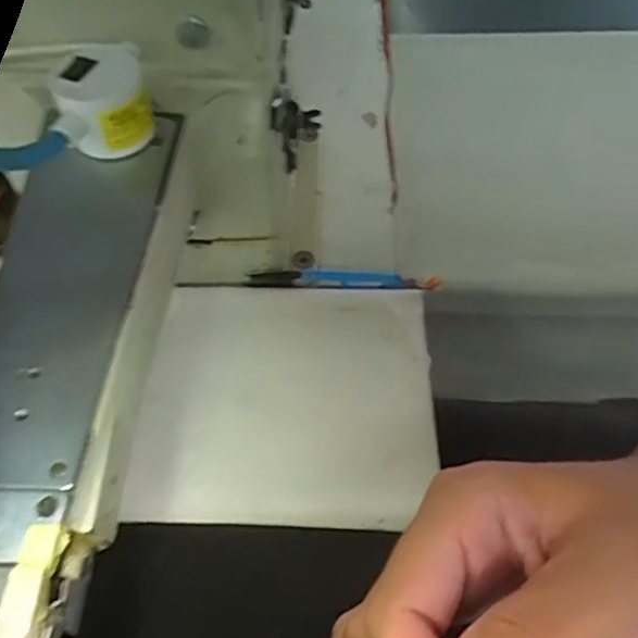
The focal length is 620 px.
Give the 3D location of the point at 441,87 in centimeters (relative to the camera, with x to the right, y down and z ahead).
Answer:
(21.8, -41.2, 108.8)

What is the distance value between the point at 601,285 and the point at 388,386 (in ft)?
1.351

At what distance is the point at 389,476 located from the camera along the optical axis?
1.072 feet

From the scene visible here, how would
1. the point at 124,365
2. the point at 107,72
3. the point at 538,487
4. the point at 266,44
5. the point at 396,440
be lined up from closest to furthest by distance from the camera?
the point at 538,487 < the point at 124,365 < the point at 107,72 < the point at 266,44 < the point at 396,440

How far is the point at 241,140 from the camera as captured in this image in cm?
30.3

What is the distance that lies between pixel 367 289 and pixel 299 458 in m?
0.122

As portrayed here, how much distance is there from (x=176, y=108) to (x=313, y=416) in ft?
0.572

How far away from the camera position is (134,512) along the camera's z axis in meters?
0.319

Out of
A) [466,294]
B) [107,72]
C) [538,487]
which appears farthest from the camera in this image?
[466,294]

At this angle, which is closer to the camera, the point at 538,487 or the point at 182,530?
the point at 538,487

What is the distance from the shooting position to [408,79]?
41.12 inches

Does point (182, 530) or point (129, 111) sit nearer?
point (129, 111)

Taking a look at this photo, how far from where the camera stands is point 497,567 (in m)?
0.184

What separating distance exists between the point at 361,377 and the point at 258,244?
3.92 inches

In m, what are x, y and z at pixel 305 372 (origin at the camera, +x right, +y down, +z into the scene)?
(-0.007, 0.030, 0.349)

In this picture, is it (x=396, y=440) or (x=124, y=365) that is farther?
(x=396, y=440)

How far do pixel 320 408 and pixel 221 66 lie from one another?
7.19 inches

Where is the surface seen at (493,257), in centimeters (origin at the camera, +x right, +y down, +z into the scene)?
(19.0, -6.7, 66.9)

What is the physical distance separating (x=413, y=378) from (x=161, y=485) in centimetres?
15.1

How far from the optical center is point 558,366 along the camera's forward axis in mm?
804

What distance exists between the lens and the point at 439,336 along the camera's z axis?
2.433 feet

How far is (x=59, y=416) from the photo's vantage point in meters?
0.203

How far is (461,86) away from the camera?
41.45 inches
